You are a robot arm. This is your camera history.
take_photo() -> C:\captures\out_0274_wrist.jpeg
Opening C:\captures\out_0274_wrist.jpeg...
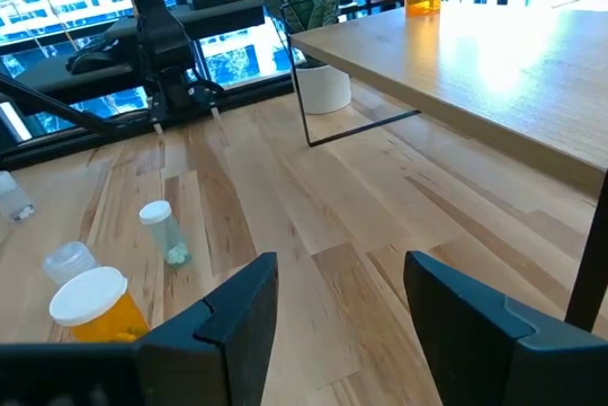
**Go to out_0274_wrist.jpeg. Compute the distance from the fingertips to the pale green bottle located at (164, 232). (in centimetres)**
25.3

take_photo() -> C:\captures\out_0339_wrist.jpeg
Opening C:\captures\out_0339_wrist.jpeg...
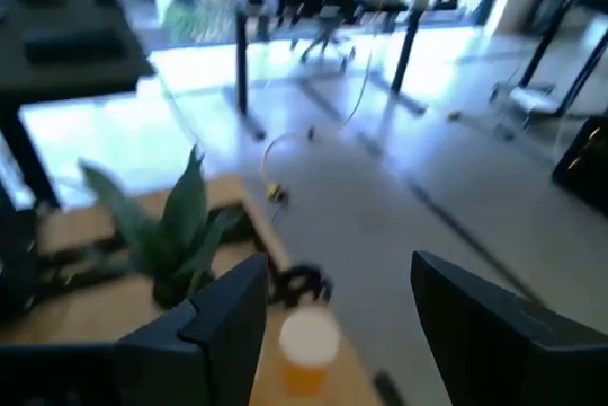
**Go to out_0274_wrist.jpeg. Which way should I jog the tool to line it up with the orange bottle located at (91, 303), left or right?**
left

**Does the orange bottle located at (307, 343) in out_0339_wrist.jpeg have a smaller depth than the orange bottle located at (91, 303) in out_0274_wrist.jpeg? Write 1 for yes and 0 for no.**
0

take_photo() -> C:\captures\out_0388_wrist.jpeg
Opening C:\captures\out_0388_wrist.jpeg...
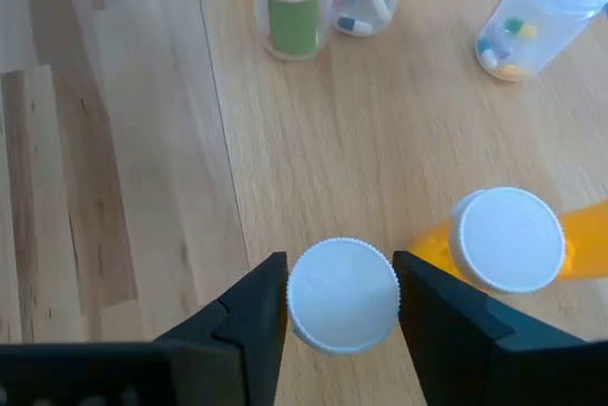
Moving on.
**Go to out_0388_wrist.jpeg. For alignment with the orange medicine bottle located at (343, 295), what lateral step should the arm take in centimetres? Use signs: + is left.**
0.3

